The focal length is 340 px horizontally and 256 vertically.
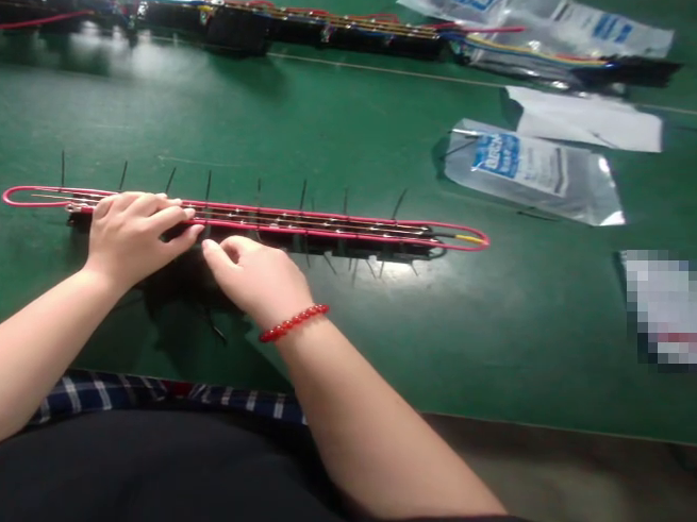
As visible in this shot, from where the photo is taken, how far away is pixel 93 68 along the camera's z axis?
13.98 inches

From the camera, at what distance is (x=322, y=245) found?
0.429m

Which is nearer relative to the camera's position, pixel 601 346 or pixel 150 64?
pixel 150 64

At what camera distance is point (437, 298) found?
1.587 feet

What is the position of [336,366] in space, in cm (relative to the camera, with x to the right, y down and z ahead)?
(-1.1, 9.9, 28.2)

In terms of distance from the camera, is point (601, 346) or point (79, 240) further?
point (601, 346)

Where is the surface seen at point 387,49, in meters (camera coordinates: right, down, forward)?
(0.069, -0.446, 0.583)

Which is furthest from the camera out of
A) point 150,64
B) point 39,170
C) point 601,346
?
point 601,346

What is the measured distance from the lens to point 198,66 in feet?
1.406

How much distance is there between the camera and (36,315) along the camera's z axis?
218 millimetres

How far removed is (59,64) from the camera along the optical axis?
0.332m

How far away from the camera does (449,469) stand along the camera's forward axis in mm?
310

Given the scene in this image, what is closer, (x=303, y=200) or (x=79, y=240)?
(x=79, y=240)

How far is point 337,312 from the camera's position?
42.3 cm

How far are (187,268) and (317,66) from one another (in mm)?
468

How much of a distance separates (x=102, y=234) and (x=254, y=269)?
0.494 feet

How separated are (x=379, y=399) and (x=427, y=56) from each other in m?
0.665

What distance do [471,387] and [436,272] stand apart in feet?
0.511

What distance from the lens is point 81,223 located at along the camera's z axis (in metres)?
0.290

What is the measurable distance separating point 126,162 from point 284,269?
0.841ft

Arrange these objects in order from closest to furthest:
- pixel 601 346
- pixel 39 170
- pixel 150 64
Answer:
pixel 39 170, pixel 150 64, pixel 601 346

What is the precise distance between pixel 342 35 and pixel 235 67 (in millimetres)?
186

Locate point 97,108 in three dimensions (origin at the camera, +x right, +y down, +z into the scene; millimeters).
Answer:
(-303, -268, 342)
